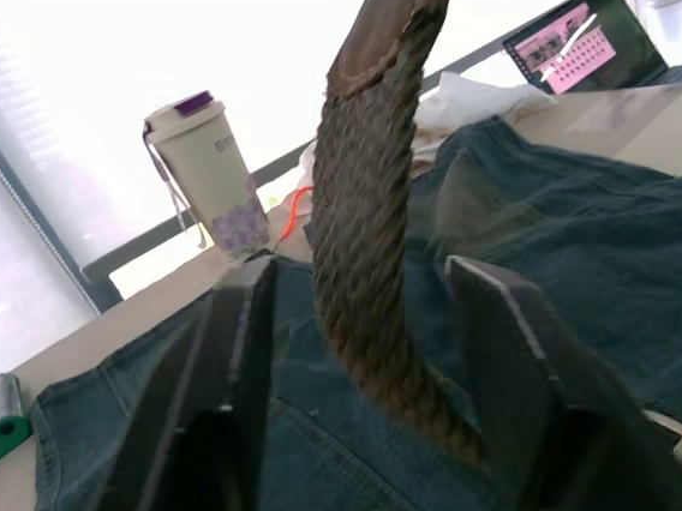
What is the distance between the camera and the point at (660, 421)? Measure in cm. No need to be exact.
About 20cm from the camera.
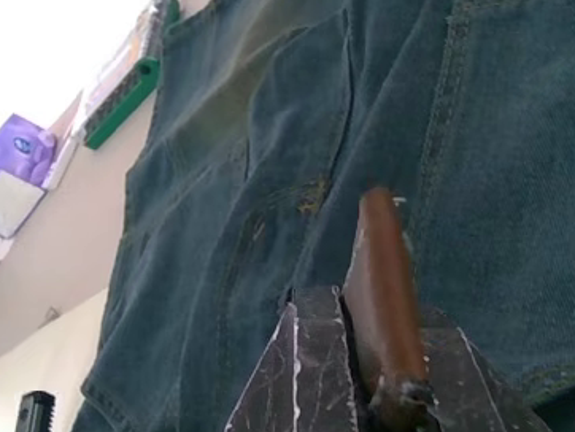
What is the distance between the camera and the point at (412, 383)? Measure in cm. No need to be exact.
About 6cm from the camera.
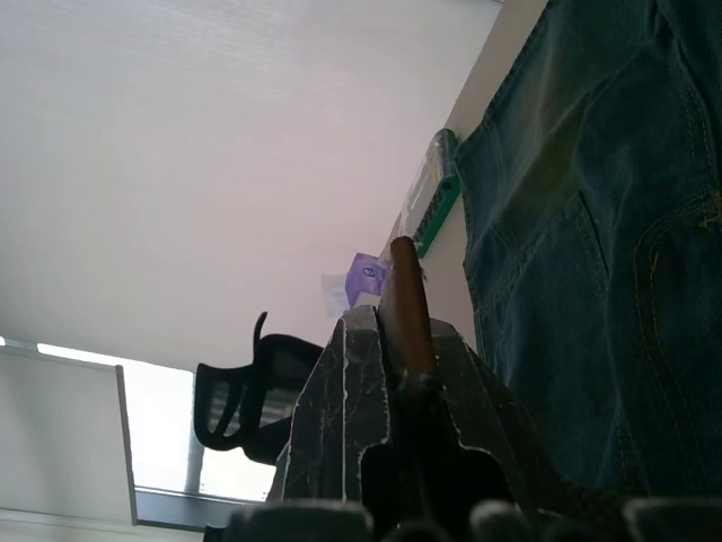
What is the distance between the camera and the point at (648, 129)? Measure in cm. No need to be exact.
About 23cm from the camera.
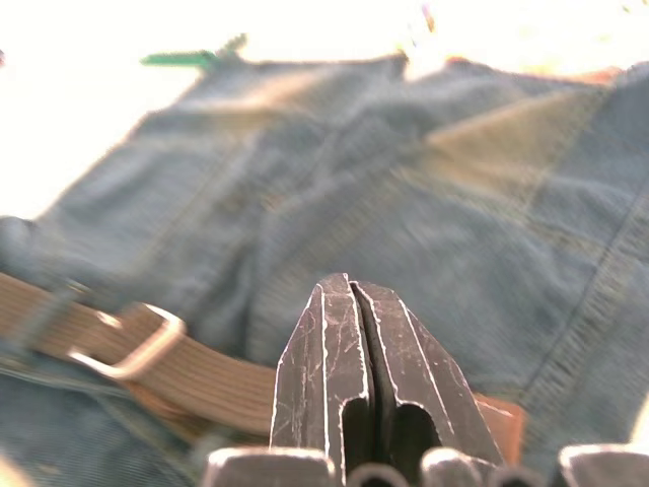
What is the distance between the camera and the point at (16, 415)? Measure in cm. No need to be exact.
About 19cm from the camera.
